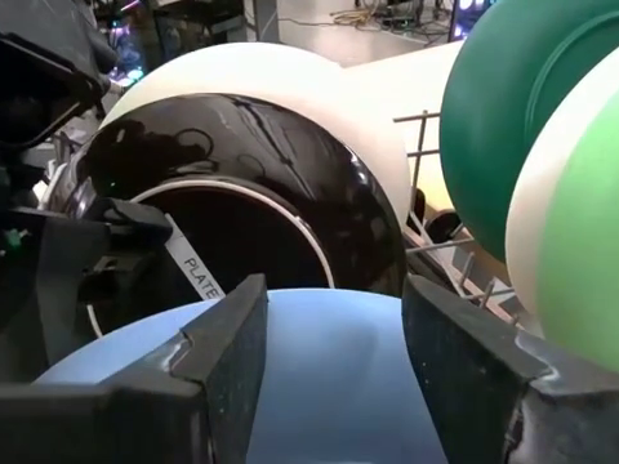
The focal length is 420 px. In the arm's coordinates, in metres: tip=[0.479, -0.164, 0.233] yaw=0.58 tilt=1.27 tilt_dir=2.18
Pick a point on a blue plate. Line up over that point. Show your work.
Blue plate: pixel (342, 407)
Spot straight below the gripper: (337, 320)
Gap right in the image ≈ 0.001 m
Gap up in the image ≈ -0.014 m
Image right, in the arm's axes = (cos(yaw), sin(yaw)) = (cos(0.58), sin(0.58)) = (0.836, 0.548)
Image up, in the arm's axes = (-sin(yaw), cos(yaw)) = (-0.548, 0.836)
Move = gap right × image right + gap up × image up = 0.001 × (0.836, 0.548) + (-0.014) × (-0.548, 0.836) = (0.009, -0.011) m
Target = tip + move = (0.479, -0.164) + (0.009, -0.011) = (0.488, -0.175) m
Length of the move = √(0.009² + (-0.011)²) = 0.014 m
Lined up already (within 0.02 m)? 0.014 < 0.02, so yes
